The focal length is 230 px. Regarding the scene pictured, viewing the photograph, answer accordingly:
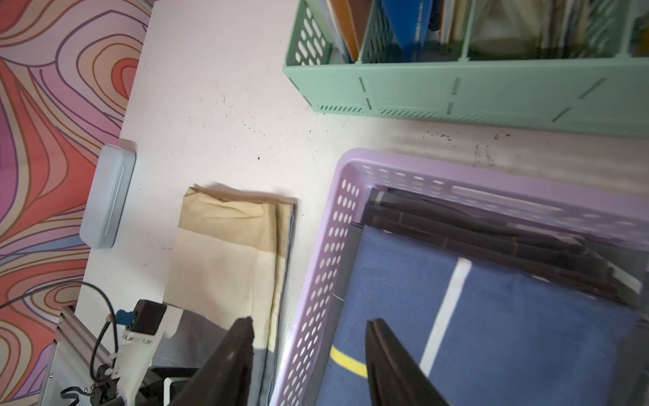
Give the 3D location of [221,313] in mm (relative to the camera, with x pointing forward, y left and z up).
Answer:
(337, 140, -153)

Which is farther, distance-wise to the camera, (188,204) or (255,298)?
(188,204)

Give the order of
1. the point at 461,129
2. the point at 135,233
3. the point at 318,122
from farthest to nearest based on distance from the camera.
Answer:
the point at 135,233
the point at 318,122
the point at 461,129

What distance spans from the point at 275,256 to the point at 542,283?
10.30 inches

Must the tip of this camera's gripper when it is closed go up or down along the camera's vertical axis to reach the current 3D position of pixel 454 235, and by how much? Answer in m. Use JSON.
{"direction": "up", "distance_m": 0.024}

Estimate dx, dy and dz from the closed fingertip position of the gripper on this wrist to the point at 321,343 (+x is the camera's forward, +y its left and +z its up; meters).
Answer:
(0.137, -0.006, -0.083)

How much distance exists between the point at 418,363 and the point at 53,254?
28.82 inches

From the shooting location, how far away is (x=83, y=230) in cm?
49.4

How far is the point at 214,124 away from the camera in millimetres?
400

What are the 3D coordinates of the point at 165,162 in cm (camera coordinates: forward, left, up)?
(44.3, 29.4, 7.4)

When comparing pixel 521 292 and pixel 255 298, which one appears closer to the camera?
pixel 521 292

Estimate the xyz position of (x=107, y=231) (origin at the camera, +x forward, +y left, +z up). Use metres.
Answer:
(0.469, 0.429, -0.056)

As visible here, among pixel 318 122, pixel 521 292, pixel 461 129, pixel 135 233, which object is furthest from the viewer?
pixel 135 233

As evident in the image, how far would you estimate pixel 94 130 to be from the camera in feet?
1.739

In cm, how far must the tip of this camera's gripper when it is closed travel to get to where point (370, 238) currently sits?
11.0

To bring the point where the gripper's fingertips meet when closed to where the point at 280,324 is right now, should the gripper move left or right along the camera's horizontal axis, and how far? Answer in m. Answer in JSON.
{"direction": "left", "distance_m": 0.047}

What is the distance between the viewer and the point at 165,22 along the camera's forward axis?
0.520 m

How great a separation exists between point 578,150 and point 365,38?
218mm

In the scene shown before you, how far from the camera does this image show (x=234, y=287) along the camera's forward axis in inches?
13.16

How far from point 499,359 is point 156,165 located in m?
0.557

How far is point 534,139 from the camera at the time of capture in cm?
22.0

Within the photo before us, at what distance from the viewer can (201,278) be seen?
1.191 ft

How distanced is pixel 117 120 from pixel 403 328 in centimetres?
73.2

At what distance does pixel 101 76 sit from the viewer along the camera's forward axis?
523 mm

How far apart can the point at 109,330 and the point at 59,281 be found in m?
0.203

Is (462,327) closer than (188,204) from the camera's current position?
Yes

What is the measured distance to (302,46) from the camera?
261 millimetres
